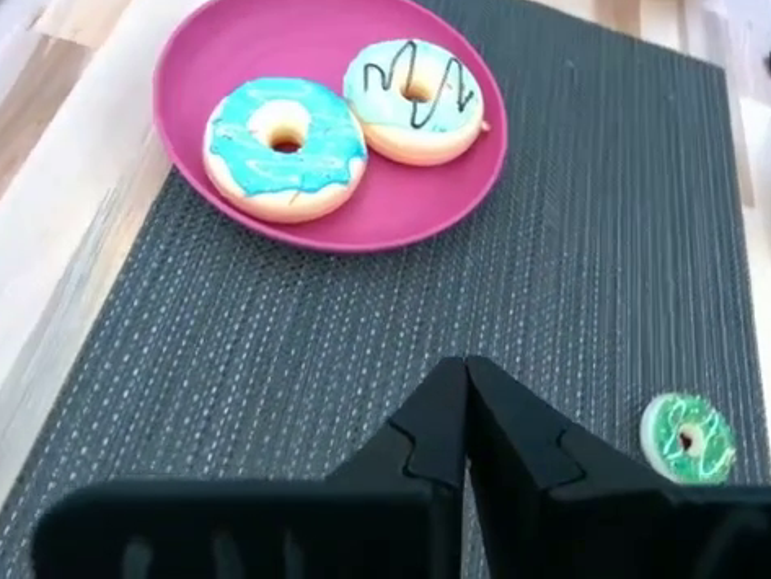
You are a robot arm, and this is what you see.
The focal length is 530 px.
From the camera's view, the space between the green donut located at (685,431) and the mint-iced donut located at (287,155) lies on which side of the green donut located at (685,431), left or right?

Left.

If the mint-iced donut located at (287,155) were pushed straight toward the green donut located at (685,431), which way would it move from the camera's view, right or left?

Right.

